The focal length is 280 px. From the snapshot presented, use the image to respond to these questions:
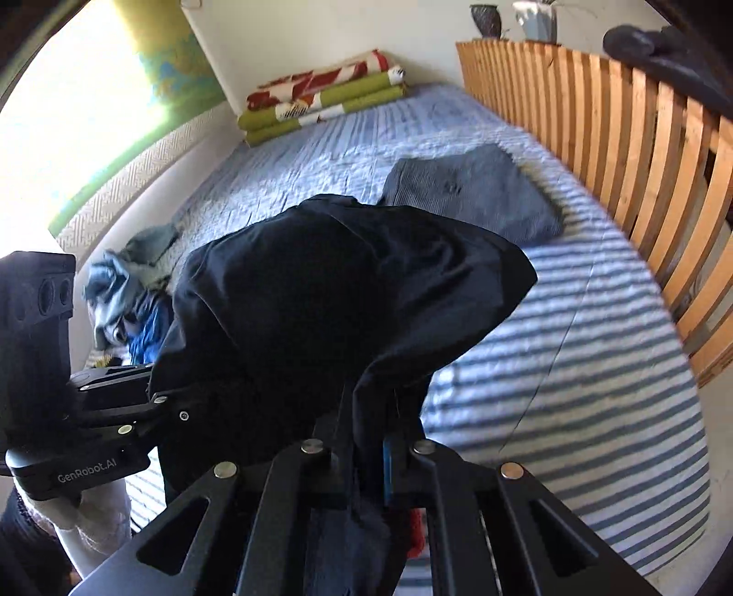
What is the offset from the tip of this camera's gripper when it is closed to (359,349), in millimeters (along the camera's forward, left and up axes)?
(0, 5, 22)

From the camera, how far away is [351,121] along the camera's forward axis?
98.3 cm

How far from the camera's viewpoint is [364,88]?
0.995 metres

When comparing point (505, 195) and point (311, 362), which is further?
point (505, 195)

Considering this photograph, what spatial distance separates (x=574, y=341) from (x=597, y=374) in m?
0.045

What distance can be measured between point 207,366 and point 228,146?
1.846 metres

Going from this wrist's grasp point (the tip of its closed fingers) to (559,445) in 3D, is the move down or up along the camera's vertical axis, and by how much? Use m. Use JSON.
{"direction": "down", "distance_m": 0.078}

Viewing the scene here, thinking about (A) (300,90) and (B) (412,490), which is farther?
(A) (300,90)

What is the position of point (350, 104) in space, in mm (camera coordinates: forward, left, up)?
(1064, 83, 1010)

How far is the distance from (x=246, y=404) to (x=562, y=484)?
0.831 feet

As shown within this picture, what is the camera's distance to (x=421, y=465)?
0.229 feet

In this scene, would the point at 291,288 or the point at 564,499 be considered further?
the point at 564,499

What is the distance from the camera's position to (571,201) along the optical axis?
346 mm

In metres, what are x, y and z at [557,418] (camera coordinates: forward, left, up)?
(0.205, -0.175, -0.093)

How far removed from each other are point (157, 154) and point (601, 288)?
5.036 ft

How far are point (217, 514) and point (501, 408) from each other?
9.69 inches

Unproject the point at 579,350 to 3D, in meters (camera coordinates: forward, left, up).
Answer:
(0.231, -0.219, -0.034)

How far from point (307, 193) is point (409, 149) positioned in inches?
10.68

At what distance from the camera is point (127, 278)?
0.494 m

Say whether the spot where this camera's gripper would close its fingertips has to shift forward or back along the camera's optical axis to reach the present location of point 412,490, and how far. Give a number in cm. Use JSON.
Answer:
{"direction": "back", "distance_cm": 6.8}

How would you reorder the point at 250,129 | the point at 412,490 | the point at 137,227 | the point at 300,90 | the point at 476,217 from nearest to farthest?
the point at 412,490, the point at 476,217, the point at 137,227, the point at 300,90, the point at 250,129

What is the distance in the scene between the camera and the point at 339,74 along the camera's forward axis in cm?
95.0

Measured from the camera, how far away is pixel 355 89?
99.9 cm

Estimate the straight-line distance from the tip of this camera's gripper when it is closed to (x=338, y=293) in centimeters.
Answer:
5.0

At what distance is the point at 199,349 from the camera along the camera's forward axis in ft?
0.386

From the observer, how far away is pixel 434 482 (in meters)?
0.062

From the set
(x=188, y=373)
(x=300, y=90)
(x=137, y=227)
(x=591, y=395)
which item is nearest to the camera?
(x=188, y=373)
